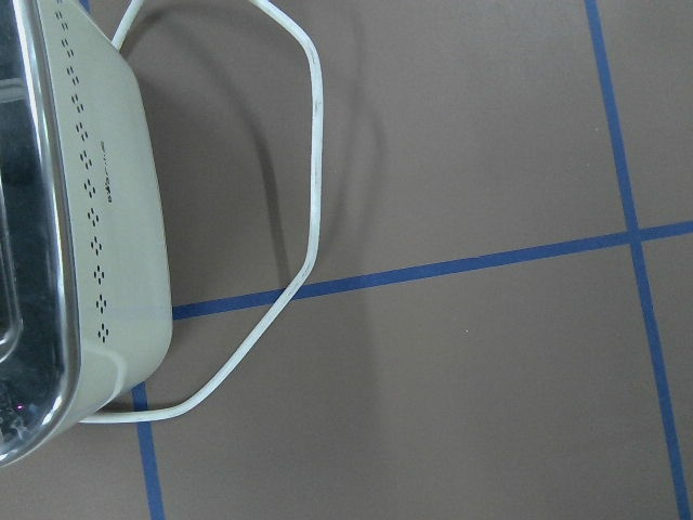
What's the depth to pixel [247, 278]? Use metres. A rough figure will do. 0.38 metres, roughly.
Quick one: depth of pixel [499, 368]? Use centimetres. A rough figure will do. Roughly 39 centimetres.
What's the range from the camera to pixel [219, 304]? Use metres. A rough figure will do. Estimated at 0.38 metres.
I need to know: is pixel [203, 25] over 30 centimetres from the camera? Yes.
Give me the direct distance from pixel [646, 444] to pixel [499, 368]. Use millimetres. Looks like 136 millimetres.
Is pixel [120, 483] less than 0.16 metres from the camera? No.
